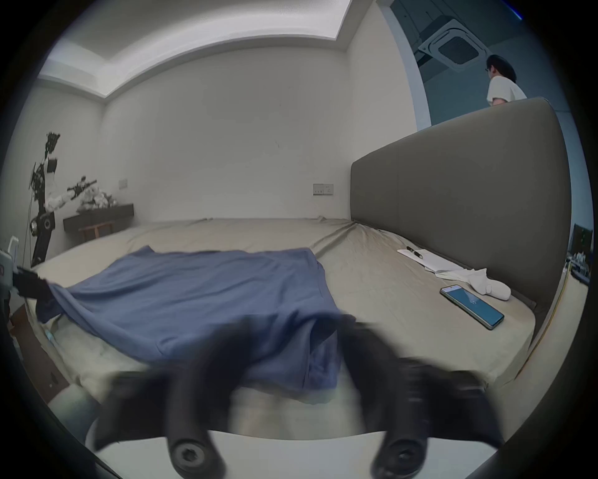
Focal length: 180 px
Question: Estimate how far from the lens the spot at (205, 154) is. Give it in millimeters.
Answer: 1304

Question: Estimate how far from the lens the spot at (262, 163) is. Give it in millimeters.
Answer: 1374

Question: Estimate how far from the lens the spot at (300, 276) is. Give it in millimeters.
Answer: 377

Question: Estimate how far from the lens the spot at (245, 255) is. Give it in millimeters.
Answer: 508

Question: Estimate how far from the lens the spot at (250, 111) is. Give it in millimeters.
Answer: 1247

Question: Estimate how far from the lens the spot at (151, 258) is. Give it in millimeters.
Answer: 466

